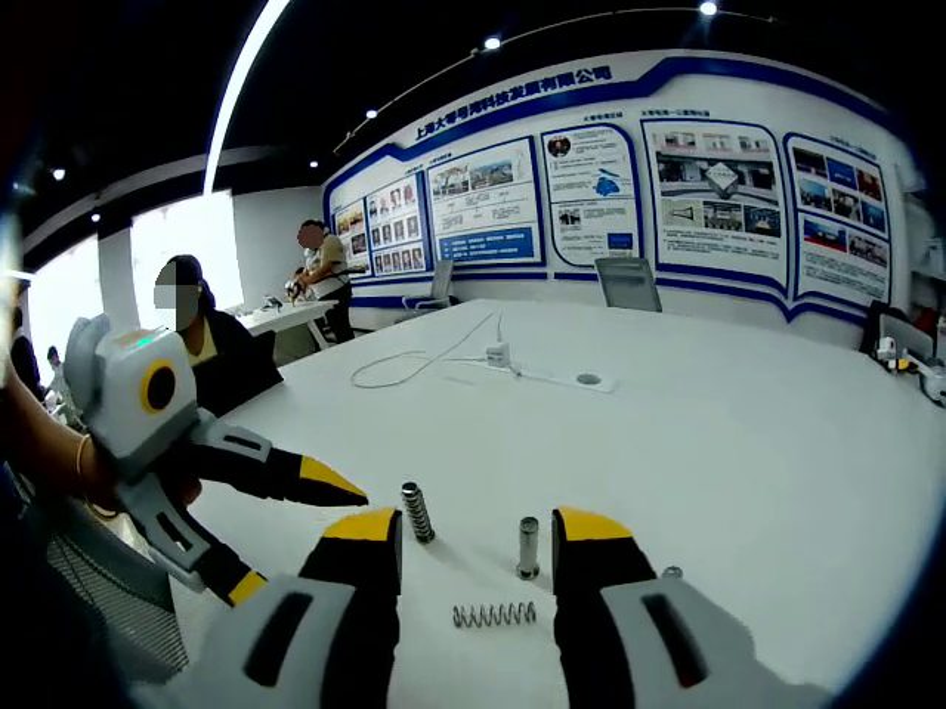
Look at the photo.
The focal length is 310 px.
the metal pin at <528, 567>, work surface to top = 5.9 cm
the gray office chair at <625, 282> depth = 135.2 cm
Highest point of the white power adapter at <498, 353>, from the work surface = 3.8 cm
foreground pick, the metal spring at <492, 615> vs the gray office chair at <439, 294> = The metal spring
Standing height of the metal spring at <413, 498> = 5.8 cm
